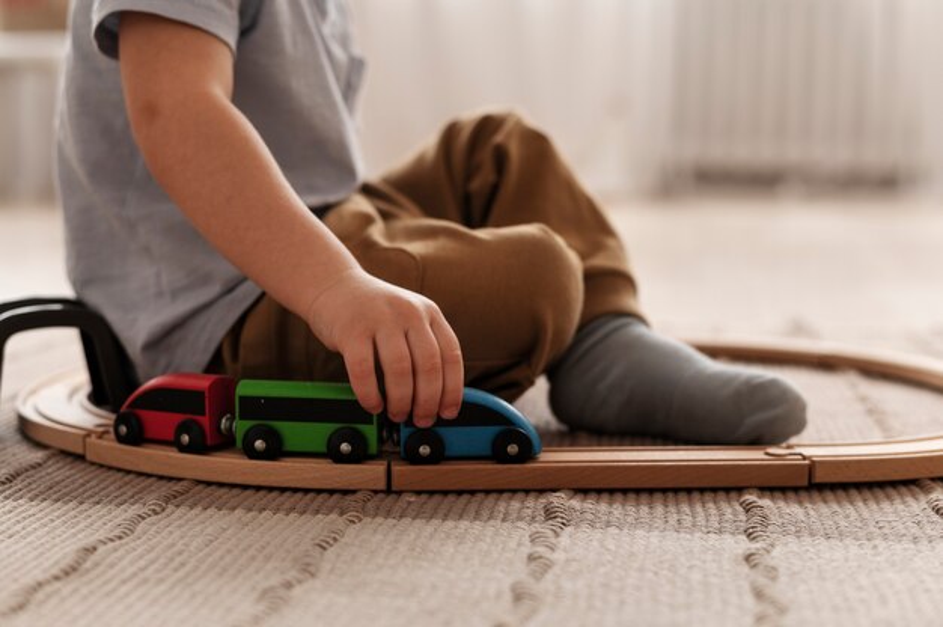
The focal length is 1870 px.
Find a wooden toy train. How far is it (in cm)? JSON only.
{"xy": [312, 422], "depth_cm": 100.5}
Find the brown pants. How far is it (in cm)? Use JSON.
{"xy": [464, 259], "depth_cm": 108.1}
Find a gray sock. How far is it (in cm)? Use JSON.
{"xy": [666, 391], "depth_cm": 111.2}
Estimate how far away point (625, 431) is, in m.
1.137
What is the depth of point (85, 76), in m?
1.138
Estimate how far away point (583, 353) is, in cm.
115.8
